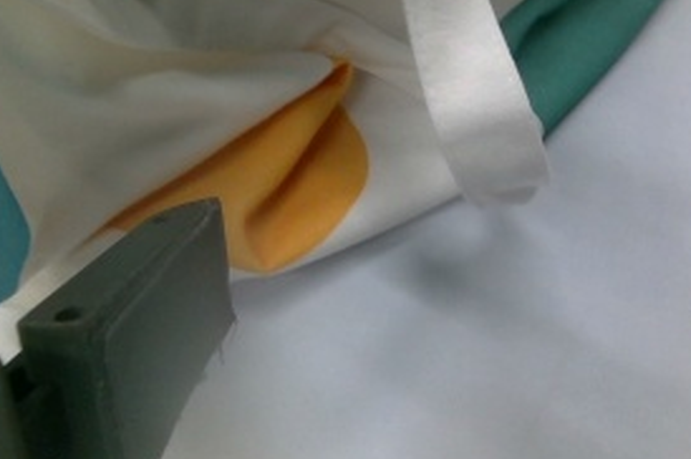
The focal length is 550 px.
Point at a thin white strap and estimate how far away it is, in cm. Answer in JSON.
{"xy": [487, 127], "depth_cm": 13.2}
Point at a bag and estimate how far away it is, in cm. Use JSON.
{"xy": [253, 44], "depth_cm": 18.7}
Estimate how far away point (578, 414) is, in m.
0.158
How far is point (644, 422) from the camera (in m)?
0.155
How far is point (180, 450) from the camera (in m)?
0.163
